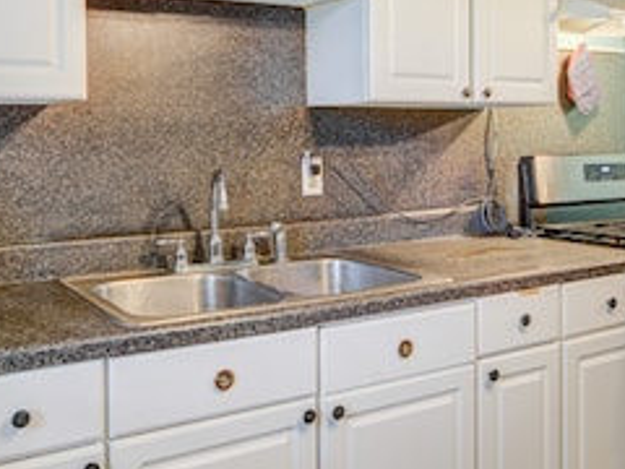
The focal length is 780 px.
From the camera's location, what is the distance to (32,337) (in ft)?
4.91

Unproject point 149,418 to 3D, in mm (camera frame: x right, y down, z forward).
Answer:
(-323, 356, 1584)

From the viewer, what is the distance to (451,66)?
2330mm

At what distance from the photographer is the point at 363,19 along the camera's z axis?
2.16 metres

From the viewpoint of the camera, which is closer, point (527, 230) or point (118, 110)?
point (118, 110)

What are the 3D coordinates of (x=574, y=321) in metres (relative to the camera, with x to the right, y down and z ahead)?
(0.74, 0.24, 2.27)

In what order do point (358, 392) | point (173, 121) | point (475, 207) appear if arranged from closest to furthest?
1. point (358, 392)
2. point (173, 121)
3. point (475, 207)

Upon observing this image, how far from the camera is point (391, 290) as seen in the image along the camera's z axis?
6.21 feet

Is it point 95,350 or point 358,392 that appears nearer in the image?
point 95,350

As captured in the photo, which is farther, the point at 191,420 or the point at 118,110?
the point at 118,110

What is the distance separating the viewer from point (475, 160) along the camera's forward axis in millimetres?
2849

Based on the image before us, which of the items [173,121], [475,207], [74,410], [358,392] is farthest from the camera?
[475,207]

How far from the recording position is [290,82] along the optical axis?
2398 millimetres

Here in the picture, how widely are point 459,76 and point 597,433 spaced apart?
1.12m

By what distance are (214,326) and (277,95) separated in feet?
3.21

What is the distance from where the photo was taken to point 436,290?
77.1 inches

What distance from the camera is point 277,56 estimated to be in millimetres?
2365

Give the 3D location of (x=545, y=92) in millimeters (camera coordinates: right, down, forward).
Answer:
(774, -479, 2569)

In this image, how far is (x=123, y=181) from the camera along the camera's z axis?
2.14 m

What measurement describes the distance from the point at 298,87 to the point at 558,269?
0.94 meters

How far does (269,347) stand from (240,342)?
0.07 metres

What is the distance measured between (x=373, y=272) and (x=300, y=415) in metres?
0.63

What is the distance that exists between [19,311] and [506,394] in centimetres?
125
